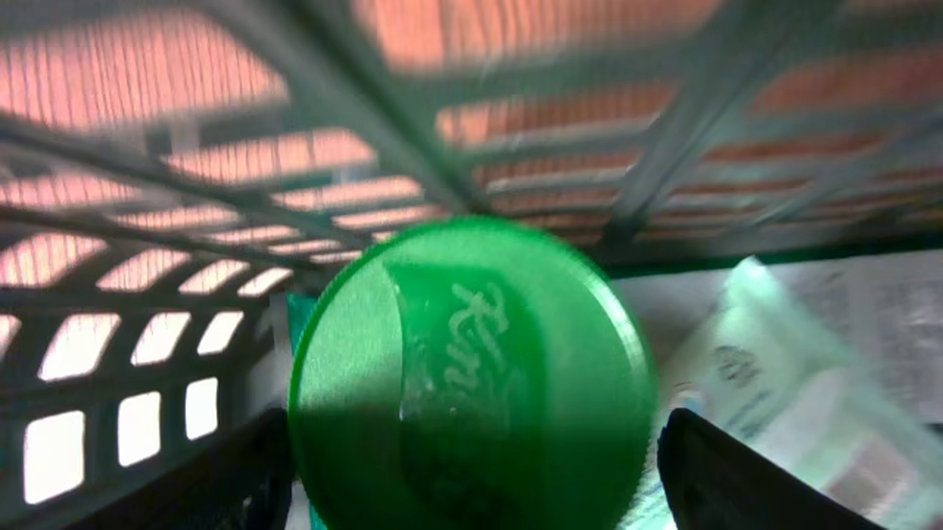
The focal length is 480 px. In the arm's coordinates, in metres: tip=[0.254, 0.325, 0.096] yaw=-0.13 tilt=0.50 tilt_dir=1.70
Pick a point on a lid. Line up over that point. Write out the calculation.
Lid: pixel (473, 395)
Spot straight below the gripper: (470, 434)
Error right in the picture ≈ 0.003 m
Error up in the picture ≈ 0.010 m
Picture right, in the arm's axes = (cos(yaw), sin(yaw)) = (cos(-0.13), sin(-0.13)) = (0.992, -0.130)
Picture up, in the arm's axes = (-sin(yaw), cos(yaw)) = (0.130, 0.992)
Move = error right × picture right + error up × picture up = 0.003 × (0.992, -0.130) + 0.010 × (0.130, 0.992) = (0.004, 0.010) m
Target = tip + move = (0.254, 0.325) + (0.004, 0.010) = (0.258, 0.335) m
Length of the move = √(0.004² + 0.010²) = 0.011 m
Lined up already (within 0.02 m)? 0.011 < 0.02, so yes
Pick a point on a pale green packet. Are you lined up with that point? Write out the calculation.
Pale green packet: pixel (761, 373)
Spot straight below the gripper: (470, 434)
Error right in the picture ≈ 0.077 m
Error up in the picture ≈ 0.005 m
Picture right, in the arm's axes = (cos(yaw), sin(yaw)) = (cos(-0.13), sin(-0.13)) = (0.992, -0.130)
Picture up, in the arm's axes = (-sin(yaw), cos(yaw)) = (0.130, 0.992)
Move = error right × picture right + error up × picture up = 0.077 × (0.992, -0.130) + 0.005 × (0.130, 0.992) = (0.077, -0.005) m
Target = tip + move = (0.254, 0.325) + (0.077, -0.005) = (0.331, 0.320) m
Length of the move = √(0.077² + (-0.005)²) = 0.077 m
Lined up (within 0.02 m)? 0.077 ≥ 0.02, so no
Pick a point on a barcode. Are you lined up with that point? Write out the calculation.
Barcode: pixel (875, 480)
Spot straight below the gripper: (470, 434)
Error right in the picture ≈ 0.106 m
Error up in the picture ≈ -0.024 m
Picture right, in the arm's axes = (cos(yaw), sin(yaw)) = (cos(-0.13), sin(-0.13)) = (0.992, -0.130)
Picture up, in the arm's axes = (-sin(yaw), cos(yaw)) = (0.130, 0.992)
Move = error right × picture right + error up × picture up = 0.106 × (0.992, -0.130) + (-0.024) × (0.130, 0.992) = (0.102, -0.038) m
Target = tip + move = (0.254, 0.325) + (0.102, -0.038) = (0.356, 0.287) m
Length of the move = √(0.102² + (-0.038)²) = 0.109 m
Lined up (within 0.02 m)? 0.109 ≥ 0.02, so no
